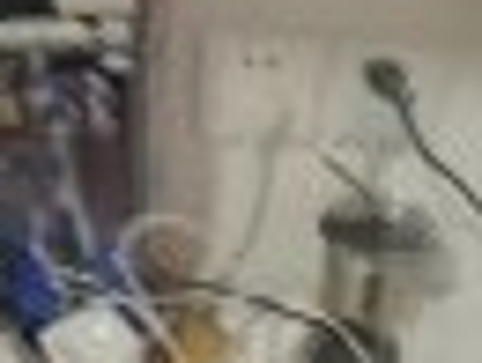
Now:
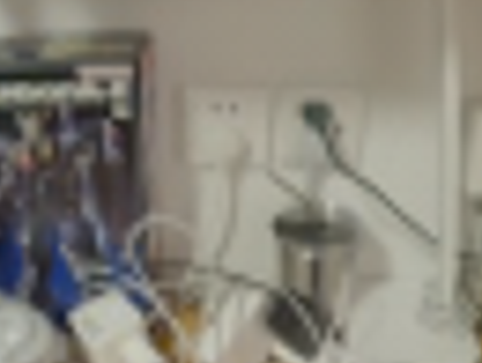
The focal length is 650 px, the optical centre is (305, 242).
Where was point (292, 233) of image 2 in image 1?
[345, 235]
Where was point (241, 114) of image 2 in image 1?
[282, 72]
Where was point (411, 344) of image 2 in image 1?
out of view
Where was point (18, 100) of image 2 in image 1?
out of view
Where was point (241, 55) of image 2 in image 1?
out of view
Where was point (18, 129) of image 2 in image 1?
out of view
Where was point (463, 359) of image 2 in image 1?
out of view
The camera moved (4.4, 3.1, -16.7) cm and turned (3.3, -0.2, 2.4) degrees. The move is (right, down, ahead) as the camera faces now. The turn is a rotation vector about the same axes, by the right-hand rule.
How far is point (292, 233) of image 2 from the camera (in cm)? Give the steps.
Same point in image 1: (345, 235)
Lens distortion: small
Corrected for the turn = (345, 235) rotated by (-3.3, 0.2, -2.4) degrees = (348, 271)
Disparity in x = 348 - 292 = 56 px
Pixels from centre = 348 - 305 = 43 px
Depth = (focal length · move right - pixels from centre · move ahead) / disparity = (650 · 4.4 - 43 · (-16.7)) / 56 = (2860 - (-718.1)) / 56 = 3578.1 / 56 = 63.9 cm
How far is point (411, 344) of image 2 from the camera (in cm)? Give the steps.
Same point in image 1: out of view, so can't triangulate
Depth by eye ≈ 67.9 cm
